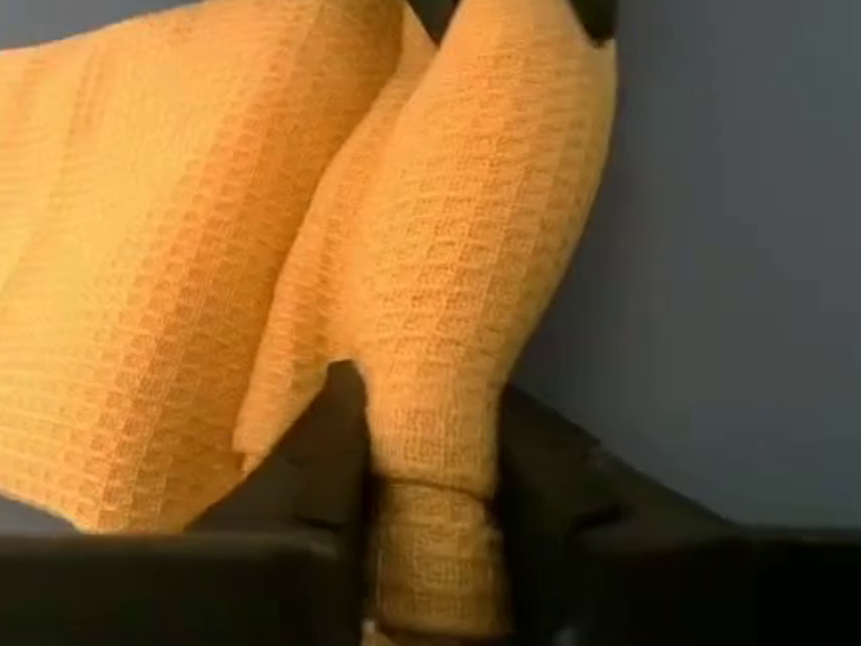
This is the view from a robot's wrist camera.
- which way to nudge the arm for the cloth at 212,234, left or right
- Left
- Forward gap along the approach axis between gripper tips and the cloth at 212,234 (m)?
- 0.014 m
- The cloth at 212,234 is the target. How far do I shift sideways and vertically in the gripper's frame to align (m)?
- 0.034 m to the left / 0.026 m up
